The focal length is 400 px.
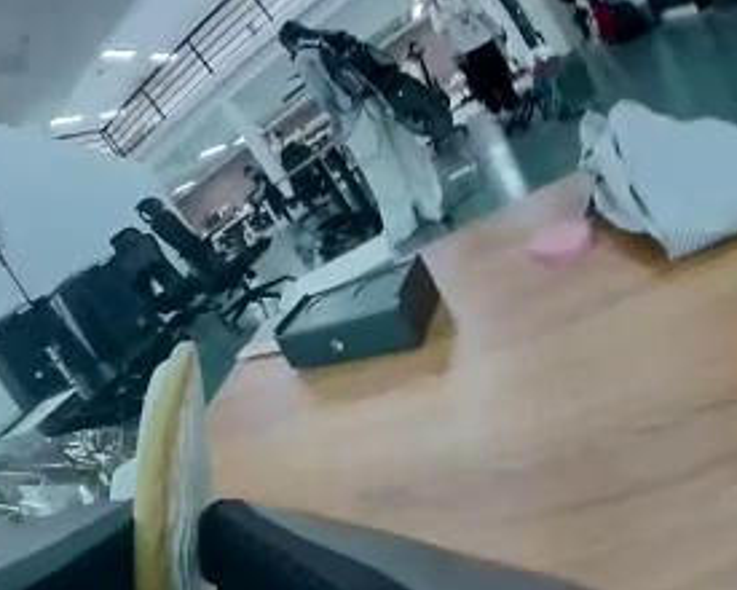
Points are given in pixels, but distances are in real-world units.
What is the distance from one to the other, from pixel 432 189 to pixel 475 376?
7.260 feet

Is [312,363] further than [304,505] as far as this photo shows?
Yes

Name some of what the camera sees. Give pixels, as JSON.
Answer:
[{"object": "slipper", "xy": [170, 489]}]

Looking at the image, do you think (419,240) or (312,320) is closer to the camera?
(312,320)

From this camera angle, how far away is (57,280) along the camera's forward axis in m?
2.515

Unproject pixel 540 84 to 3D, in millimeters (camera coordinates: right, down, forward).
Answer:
(1432, -1586, 3178)

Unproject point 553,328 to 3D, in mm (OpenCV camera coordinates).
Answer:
(210, 36, 485)

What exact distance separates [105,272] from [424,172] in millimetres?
2426

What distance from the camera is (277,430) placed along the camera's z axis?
557 millimetres

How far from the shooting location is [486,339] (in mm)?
531

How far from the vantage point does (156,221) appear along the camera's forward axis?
7.734 ft

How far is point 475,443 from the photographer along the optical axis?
1.285 ft

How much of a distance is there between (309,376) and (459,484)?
0.349m

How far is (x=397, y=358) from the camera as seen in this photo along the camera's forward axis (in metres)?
0.585

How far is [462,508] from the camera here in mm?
333

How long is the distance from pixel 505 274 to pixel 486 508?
38.5 centimetres

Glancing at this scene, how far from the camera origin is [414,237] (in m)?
2.604

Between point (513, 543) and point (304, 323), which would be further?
point (304, 323)
